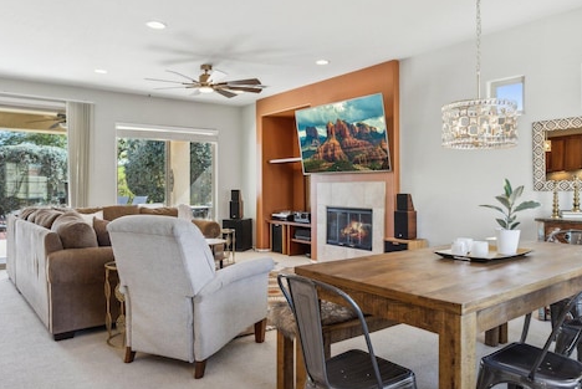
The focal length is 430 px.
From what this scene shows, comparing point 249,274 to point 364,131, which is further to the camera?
point 364,131

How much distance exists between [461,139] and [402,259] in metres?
0.80

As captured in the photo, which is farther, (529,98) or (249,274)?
(529,98)

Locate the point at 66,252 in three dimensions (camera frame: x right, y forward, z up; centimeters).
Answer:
(-173, 344, -45)

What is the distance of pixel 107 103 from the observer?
698cm

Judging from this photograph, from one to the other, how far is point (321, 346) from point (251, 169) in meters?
6.64

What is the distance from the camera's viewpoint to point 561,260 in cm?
223

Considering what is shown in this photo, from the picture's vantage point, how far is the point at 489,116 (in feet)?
7.87

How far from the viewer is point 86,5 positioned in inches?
148

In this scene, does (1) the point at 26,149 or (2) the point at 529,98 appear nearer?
(2) the point at 529,98

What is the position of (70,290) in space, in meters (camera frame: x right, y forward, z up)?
(-1.69, 3.42, -0.74)

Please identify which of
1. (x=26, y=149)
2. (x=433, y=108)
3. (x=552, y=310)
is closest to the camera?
(x=552, y=310)

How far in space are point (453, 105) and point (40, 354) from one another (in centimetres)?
323

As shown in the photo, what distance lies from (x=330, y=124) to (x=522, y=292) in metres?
4.64

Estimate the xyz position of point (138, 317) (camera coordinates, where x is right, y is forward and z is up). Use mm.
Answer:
(-992, 2897, -806)

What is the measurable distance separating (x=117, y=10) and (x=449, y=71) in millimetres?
3408

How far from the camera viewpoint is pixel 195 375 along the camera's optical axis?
2.69 meters

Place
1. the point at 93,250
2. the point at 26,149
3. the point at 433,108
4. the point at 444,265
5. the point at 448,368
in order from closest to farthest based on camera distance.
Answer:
1. the point at 448,368
2. the point at 444,265
3. the point at 93,250
4. the point at 433,108
5. the point at 26,149

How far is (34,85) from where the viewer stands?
6.44 meters

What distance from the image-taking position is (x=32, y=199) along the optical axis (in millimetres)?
6624

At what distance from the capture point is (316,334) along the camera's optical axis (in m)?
1.59

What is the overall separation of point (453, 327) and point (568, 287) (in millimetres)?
950

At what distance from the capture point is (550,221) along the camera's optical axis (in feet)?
11.5
